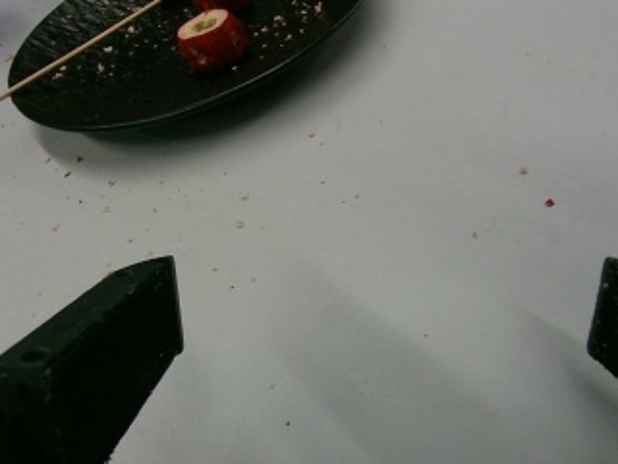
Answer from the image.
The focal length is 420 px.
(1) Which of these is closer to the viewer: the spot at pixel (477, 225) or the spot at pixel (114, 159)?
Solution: the spot at pixel (477, 225)
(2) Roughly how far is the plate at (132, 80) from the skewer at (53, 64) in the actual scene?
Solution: roughly 0.050 m
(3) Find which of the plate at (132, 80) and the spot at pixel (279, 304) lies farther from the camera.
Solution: the plate at (132, 80)
